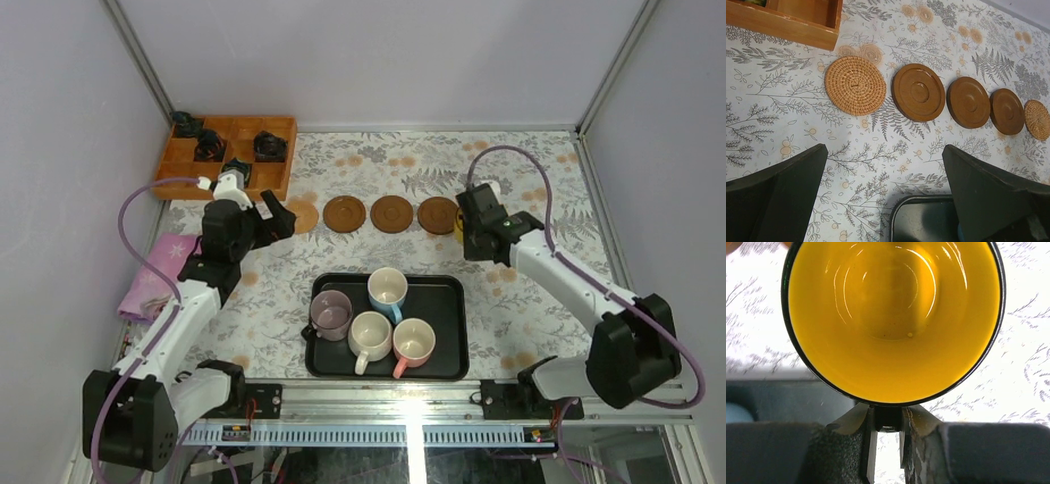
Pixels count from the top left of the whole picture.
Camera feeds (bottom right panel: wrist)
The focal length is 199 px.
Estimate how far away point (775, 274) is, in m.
0.209
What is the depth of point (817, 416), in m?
0.256
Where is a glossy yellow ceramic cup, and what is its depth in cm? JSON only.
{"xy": [893, 317], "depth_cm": 15.0}
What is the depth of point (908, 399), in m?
0.089
